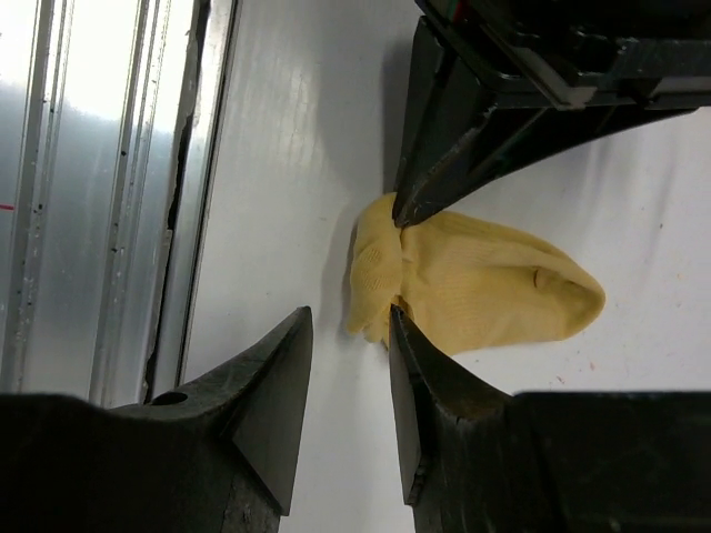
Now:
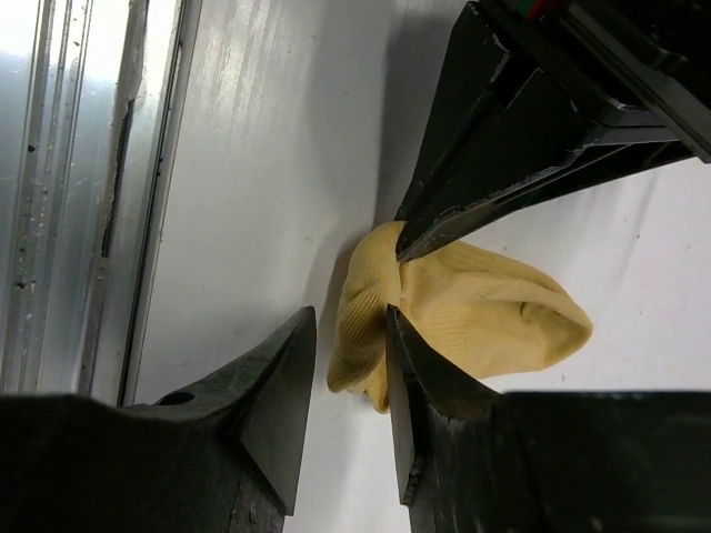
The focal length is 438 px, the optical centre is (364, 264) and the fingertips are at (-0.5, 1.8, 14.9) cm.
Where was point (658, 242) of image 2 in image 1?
[687, 232]
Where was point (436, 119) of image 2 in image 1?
[409, 109]
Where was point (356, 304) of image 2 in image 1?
[363, 258]
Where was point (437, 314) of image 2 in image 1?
[445, 279]
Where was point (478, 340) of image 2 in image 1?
[490, 306]
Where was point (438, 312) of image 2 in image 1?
[445, 277]
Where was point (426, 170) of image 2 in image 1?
[406, 148]
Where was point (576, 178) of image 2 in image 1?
[536, 146]
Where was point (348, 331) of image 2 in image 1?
[359, 281]
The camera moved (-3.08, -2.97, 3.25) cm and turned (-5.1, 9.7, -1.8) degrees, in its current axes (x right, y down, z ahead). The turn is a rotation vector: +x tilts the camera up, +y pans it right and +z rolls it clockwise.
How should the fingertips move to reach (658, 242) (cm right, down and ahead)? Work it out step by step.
Match in image 1: (687, 232)
Lens distortion: small
Corrected for the turn = (687, 232) rotated by (5.1, -9.7, 1.8) degrees = (588, 206)
Parallax in x = 588 - 658 = -70 px
Pixels from centre = 588 - 364 = 224 px
Depth = (focal length · move right - pixels from centre · move ahead) / parallax = (438 · (-3.08) - 224 · 3.25) / (-70) = (-1349.04 - 728) / (-70) = -2077.04 / (-70) = 29.7 cm
Right of the camera ≈ 20.2 cm
Down from the camera ≈ -1.5 cm
From the fingertips = (right, down, depth) - fingertips = (20.2, -1.5, 29.7) - (-0.5, 1.8, 14.9) = (20.7, -3.3, 14.8) cm
If I closed now, would that point be between the fingertips? no
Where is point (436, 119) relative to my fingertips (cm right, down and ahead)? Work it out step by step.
Match in image 1: (409, 109)
Lens distortion: small
Corrected for the turn = (409, 109) rotated by (5.1, -9.7, 1.8) degrees = (341, 65)
Parallax in x = 341 - 436 = -95 px
Pixels from centre = 341 - 364 = -23 px
Depth = (focal length · move right - pixels from centre · move ahead) / parallax = (438 · (-3.08) - (-23) · 3.25) / (-95) = (-1349.04 - (-74.75)) / (-95) = -1274.29 / (-95) = 13.4 cm
Right of the camera = (x - centre x) · depth / focal length = (436 - 364) · 13.4 / 438 = 2.2 cm
Down from the camera = (y - centre y) · depth / focal length = (119 - 264) · 13.4 / 438 = -4.4 cm
From the fingertips = (right, down, depth) - fingertips = (2.2, -4.4, 13.4) - (-0.5, 1.8, 14.9) = (2.7, -6.2, -1.5) cm
If I closed now, would that point be between the fingertips? no
